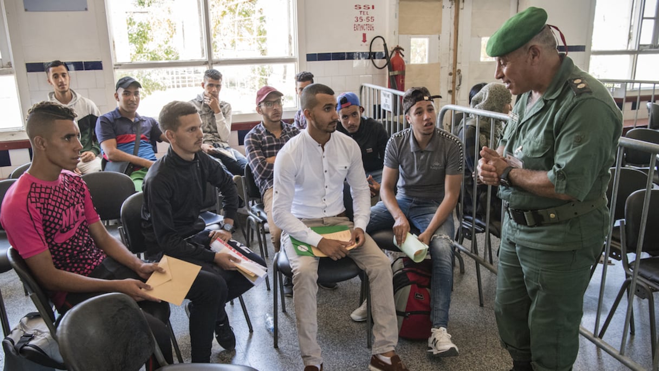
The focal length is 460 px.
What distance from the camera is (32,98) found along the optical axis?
475 cm

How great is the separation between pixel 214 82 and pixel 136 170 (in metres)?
1.29

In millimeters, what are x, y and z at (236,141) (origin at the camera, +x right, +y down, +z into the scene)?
(-1129, -537, 5633)

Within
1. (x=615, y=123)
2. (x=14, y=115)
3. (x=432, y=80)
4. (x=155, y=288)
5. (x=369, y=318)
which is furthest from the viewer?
(x=432, y=80)

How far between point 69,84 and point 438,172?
151 inches

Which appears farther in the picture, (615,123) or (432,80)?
(432,80)

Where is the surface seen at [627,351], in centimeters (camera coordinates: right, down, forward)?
(156, 87, 243)

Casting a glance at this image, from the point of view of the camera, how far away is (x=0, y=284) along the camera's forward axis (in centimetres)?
338

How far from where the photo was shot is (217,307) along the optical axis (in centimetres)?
224

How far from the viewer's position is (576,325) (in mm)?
1816

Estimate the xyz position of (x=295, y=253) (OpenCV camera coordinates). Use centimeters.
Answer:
(-18, 36, 245)

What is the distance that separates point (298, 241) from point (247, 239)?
1.52 m

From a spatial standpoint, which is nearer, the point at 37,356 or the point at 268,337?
the point at 37,356

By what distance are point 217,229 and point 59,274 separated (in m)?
0.91

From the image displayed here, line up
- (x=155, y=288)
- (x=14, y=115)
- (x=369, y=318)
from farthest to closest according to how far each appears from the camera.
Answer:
(x=14, y=115) > (x=369, y=318) > (x=155, y=288)

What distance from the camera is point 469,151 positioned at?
3.17 meters

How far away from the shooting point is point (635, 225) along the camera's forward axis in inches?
92.0

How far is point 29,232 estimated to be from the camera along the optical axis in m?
1.87

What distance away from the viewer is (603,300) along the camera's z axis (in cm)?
291

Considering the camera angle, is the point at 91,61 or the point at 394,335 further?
the point at 91,61

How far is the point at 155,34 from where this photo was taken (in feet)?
17.0

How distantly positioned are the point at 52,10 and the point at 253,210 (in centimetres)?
312

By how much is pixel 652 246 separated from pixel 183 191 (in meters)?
2.48
